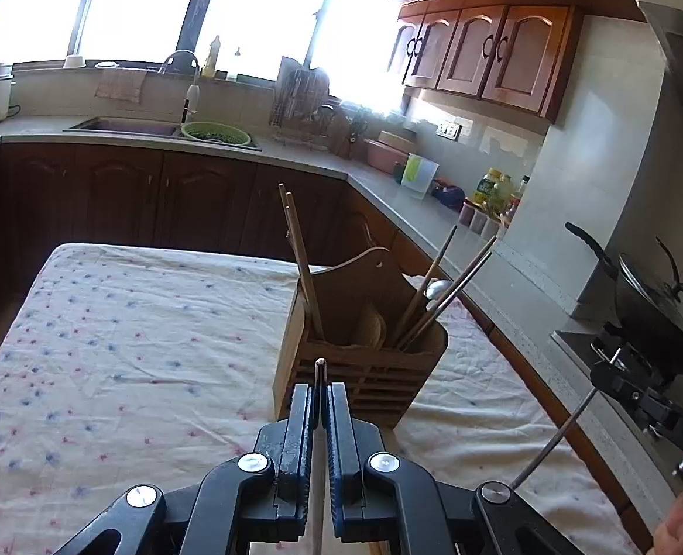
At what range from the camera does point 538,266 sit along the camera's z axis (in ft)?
3.063

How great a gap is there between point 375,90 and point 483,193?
1005 millimetres

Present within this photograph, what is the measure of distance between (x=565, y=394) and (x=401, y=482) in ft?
1.919

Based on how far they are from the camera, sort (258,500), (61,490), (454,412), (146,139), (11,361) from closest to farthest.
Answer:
1. (258,500)
2. (61,490)
3. (11,361)
4. (454,412)
5. (146,139)

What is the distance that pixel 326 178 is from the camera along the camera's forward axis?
4.574ft

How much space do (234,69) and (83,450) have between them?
1.868 meters

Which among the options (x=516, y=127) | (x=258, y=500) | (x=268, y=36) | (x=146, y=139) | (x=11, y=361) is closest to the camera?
(x=258, y=500)

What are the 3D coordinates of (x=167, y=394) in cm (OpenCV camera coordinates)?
(-17.9, 11.9, 32.8)

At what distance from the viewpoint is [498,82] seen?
1029 mm

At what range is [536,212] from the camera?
37.48 inches

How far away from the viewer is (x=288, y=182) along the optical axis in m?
1.357

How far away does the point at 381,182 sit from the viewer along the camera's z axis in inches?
58.02

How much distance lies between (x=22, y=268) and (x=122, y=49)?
4.075 feet

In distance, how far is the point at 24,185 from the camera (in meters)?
0.952

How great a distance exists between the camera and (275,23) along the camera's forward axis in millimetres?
1595

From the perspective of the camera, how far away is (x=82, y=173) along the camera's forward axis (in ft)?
3.426

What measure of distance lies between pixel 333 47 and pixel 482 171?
1110 millimetres

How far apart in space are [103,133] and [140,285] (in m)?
0.977

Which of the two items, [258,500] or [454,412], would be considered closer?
[258,500]

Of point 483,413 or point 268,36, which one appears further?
point 268,36

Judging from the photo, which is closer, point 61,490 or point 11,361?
point 61,490

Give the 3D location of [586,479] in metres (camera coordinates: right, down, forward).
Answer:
(0.376, 0.290, 0.384)

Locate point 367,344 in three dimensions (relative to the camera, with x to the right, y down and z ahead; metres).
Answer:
(0.024, 0.062, 0.333)
